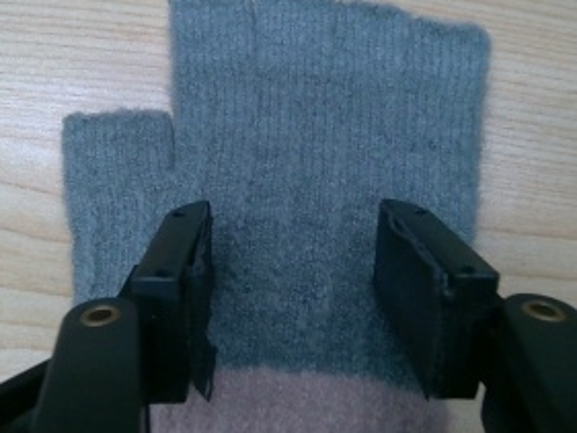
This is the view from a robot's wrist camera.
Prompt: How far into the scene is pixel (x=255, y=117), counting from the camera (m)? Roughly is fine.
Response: 0.11

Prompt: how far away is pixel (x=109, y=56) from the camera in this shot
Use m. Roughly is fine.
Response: 0.13

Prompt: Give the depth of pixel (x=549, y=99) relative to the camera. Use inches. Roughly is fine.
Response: 6

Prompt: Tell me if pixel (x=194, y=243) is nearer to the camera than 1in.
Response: no

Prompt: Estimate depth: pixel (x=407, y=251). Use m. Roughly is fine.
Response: 0.08

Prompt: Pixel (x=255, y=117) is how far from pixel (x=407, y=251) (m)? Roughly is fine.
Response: 0.05

